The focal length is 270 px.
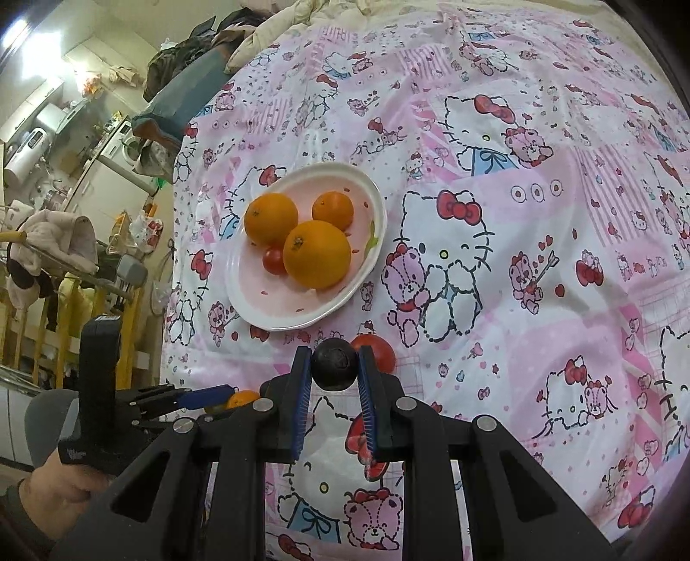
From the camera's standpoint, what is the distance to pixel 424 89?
0.280 meters

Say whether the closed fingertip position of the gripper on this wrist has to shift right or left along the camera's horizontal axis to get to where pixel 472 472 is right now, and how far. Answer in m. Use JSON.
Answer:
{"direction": "right", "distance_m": 0.036}

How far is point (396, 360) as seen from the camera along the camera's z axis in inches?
7.84

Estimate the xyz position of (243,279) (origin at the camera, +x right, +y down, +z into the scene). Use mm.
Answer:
(-107, -9, 298)

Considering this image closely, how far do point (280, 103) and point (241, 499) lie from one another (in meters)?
0.563

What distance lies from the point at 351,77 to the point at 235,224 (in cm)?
33.8

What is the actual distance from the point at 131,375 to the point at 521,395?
5.329 ft

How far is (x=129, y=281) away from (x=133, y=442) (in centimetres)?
195.6

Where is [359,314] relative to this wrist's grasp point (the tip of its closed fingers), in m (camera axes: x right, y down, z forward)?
(0.021, -0.013, 0.098)

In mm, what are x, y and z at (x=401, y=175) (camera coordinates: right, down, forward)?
(69, -116, 254)

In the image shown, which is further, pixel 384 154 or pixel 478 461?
pixel 384 154

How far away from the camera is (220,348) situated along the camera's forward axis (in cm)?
28.8

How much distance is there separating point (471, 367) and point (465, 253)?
8.9 cm

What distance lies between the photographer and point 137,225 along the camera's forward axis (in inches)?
62.14

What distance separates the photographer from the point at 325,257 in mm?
222

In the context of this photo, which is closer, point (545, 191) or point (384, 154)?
point (545, 191)

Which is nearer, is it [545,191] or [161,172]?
[545,191]

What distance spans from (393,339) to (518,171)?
197 mm

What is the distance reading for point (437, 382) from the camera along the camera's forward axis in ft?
0.580

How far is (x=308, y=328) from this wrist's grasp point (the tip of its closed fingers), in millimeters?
121

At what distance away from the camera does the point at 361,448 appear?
178mm

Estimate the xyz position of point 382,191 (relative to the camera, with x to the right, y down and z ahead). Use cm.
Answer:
(5.0, -10.1, 26.4)

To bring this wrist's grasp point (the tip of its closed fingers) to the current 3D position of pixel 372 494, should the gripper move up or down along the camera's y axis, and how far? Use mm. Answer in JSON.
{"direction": "down", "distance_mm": 114}

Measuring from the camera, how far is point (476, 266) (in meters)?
0.185

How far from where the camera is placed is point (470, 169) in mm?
216

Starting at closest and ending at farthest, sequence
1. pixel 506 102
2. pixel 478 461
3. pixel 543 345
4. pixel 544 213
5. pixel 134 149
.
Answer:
pixel 478 461, pixel 543 345, pixel 544 213, pixel 506 102, pixel 134 149

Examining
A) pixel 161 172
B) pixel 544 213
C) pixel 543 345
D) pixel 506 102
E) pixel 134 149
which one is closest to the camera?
pixel 543 345
